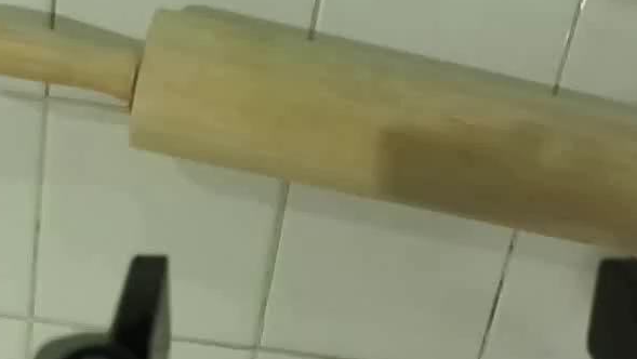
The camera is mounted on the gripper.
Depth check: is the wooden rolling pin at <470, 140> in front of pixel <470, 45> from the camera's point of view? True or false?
true
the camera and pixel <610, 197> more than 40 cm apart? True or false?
false
